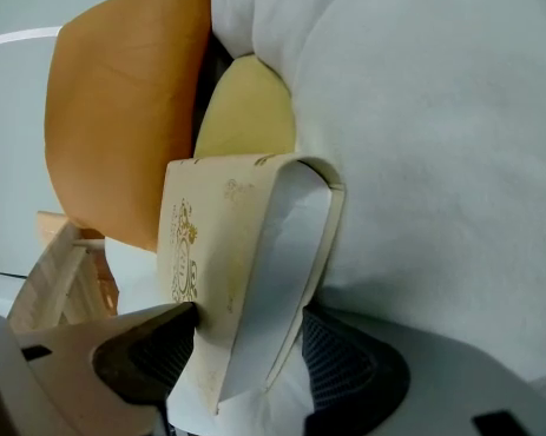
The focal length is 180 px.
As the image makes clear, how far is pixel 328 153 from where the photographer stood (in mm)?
80

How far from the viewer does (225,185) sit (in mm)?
76

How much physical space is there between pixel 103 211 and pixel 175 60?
26.9cm

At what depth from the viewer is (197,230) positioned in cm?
9.4

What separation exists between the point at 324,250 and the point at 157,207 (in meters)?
0.262

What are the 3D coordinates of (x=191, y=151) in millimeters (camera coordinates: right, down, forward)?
(-124, -104, 247)

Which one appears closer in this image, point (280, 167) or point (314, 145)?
point (280, 167)

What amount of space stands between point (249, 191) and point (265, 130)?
0.277 feet

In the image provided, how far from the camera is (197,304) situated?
8.8 centimetres

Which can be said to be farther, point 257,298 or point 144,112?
point 144,112

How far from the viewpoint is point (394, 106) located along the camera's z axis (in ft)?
0.168

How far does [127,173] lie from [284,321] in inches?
10.97

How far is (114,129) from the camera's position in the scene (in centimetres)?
17.5

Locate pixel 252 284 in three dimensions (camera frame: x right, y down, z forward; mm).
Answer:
(-7, 24, 62)

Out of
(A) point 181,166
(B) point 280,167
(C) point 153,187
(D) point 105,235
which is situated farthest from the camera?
(D) point 105,235

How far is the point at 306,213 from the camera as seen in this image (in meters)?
0.067

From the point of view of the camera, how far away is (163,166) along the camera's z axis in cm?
21.9

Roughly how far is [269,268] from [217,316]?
0.133 ft

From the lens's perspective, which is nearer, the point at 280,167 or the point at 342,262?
the point at 280,167

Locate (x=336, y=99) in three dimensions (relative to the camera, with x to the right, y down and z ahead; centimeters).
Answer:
(2.9, -5.1, 6.9)

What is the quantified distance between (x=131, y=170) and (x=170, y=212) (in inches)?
6.27

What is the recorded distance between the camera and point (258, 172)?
61 millimetres

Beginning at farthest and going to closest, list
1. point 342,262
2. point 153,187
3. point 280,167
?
point 153,187, point 342,262, point 280,167
